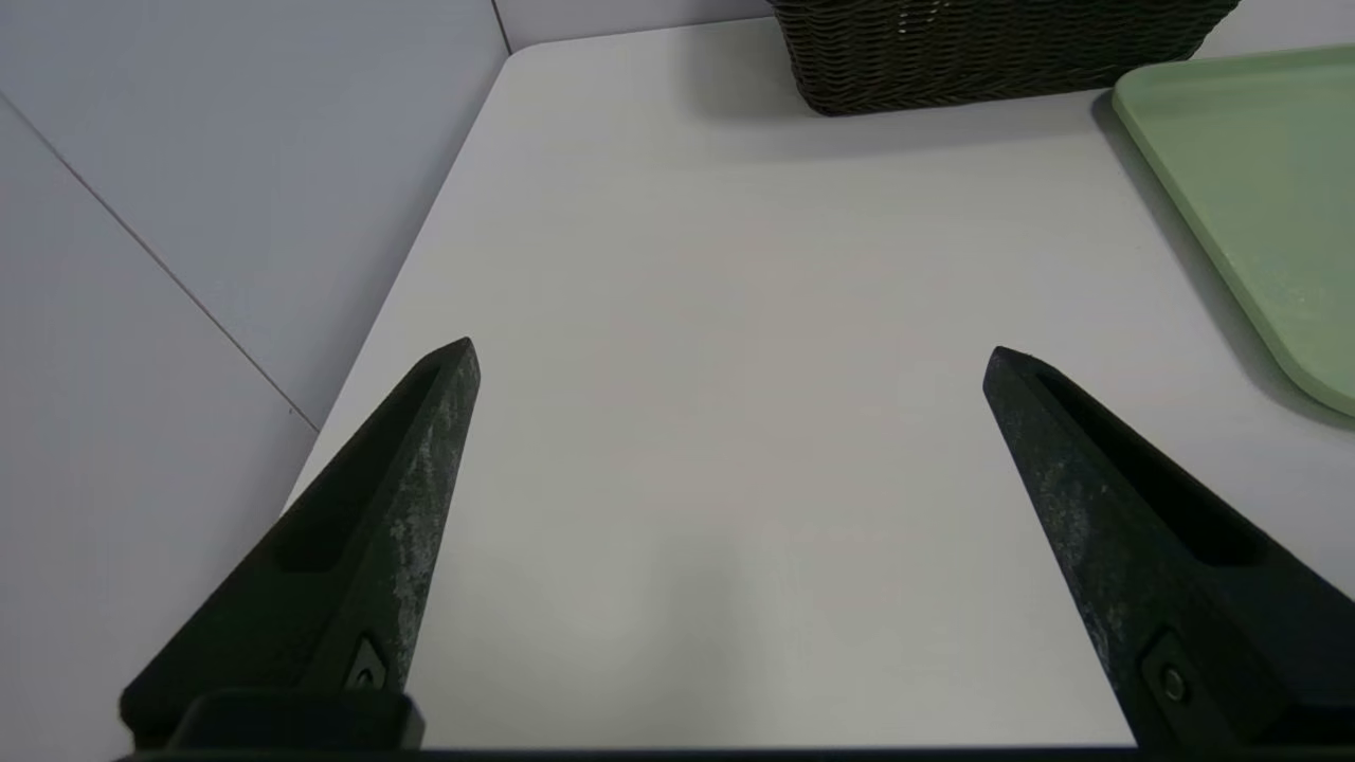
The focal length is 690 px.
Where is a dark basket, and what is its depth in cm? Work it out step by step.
Position in the image: (886, 54)
Opposite edges: (791, 57), (1186, 57)
Size in the image = 1186 - 791 = 395 px
Real size: about 23.6 cm
Distance = focal length * real size / size in the image = 690 * 23.6 / 395 = 41.2 cm
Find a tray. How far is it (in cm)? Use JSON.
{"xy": [1240, 123], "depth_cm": 37.3}
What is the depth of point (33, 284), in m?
0.223
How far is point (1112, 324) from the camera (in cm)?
30.1
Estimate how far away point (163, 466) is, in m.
0.265
